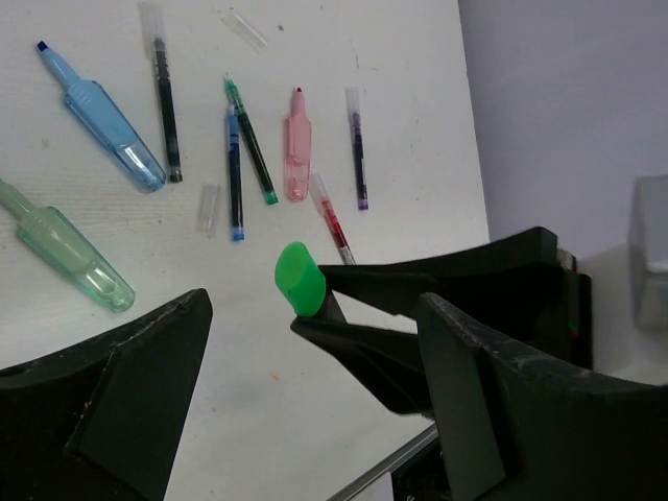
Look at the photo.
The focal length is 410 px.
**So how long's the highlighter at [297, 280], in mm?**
36 millimetres.

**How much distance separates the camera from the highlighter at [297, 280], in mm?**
191 millimetres.

